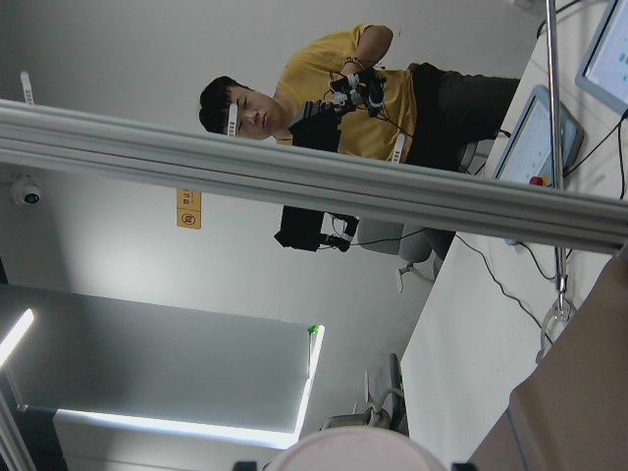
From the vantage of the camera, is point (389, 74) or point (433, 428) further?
point (389, 74)

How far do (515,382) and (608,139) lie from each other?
51.9cm

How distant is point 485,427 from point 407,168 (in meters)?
0.825

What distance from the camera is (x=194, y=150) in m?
0.486

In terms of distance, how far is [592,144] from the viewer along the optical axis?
82.1 centimetres

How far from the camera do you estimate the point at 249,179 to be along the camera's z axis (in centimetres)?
49.9

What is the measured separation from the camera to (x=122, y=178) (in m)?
0.505

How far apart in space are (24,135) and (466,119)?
1.244 meters

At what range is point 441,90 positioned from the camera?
4.856 feet

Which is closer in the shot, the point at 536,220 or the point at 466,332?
the point at 536,220

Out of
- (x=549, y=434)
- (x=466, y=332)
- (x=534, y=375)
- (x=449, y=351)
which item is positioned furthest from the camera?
(x=449, y=351)

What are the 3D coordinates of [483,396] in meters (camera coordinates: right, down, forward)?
(0.404, 0.392, 1.090)

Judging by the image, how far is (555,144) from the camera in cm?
84.6

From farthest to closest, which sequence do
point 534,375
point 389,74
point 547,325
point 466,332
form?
point 389,74
point 466,332
point 547,325
point 534,375

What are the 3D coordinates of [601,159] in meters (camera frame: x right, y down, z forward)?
(0.500, -0.130, 0.791)

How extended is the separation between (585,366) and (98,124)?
0.673m

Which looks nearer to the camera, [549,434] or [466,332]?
[549,434]

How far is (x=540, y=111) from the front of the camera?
0.964 m

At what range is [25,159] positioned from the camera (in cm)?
49.8

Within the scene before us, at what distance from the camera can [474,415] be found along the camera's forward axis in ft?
3.677

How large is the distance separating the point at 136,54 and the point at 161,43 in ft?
0.514

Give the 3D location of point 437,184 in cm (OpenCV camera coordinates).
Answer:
(13.2, -5.3, 49.1)

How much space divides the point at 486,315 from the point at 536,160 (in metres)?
0.407
